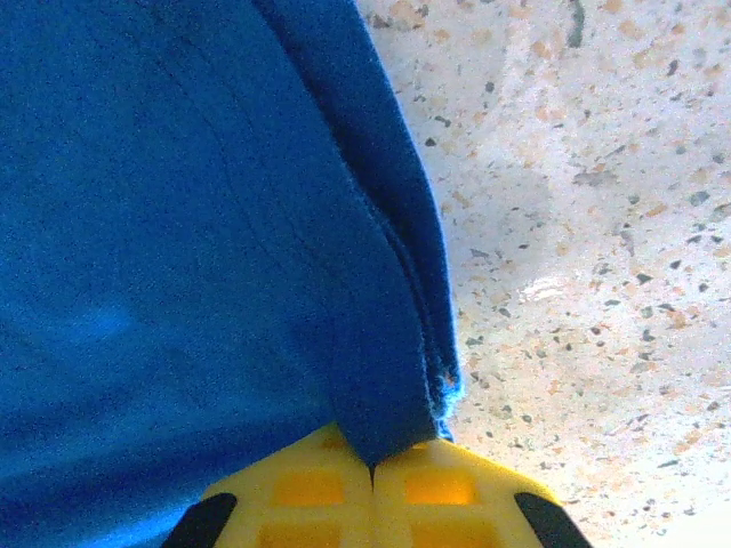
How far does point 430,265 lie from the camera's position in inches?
3.31

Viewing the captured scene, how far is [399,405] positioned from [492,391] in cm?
2.8

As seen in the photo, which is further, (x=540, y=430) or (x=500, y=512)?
(x=540, y=430)

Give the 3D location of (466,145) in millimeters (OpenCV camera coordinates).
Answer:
(17, -23, 78)

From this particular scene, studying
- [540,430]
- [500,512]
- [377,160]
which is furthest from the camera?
[540,430]

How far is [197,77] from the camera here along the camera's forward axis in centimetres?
7.7

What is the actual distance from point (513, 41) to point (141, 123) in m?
0.066

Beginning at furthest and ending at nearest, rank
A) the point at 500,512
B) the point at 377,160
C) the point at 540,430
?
1. the point at 540,430
2. the point at 377,160
3. the point at 500,512

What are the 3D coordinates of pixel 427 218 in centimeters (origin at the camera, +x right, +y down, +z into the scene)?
(1.1, -1.1, 8.1)

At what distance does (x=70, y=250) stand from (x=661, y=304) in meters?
0.120

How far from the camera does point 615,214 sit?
3.16 inches

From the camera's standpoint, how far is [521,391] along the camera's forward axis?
99 mm

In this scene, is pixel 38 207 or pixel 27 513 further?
pixel 27 513

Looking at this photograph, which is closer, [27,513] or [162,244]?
[162,244]

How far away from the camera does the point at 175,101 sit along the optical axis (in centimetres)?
7.9

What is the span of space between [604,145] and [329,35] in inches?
1.95

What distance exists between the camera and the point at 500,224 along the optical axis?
8.3 centimetres

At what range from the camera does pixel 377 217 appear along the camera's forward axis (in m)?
0.081

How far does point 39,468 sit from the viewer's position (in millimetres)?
117

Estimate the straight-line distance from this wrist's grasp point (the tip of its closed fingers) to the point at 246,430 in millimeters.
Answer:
32

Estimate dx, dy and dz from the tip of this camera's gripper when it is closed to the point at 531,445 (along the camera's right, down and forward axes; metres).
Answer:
(0.037, 0.005, 0.012)

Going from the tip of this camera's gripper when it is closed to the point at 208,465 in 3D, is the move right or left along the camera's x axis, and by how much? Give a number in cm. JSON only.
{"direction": "left", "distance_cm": 4.0}

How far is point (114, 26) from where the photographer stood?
0.075 metres

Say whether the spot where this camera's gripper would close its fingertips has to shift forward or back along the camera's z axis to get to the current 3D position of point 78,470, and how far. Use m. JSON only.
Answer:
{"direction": "forward", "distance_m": 0.023}

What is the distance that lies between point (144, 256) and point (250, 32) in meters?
0.048

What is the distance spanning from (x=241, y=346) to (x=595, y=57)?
0.278 ft

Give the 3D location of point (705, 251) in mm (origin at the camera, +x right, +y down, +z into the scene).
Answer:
(62, -5, 82)
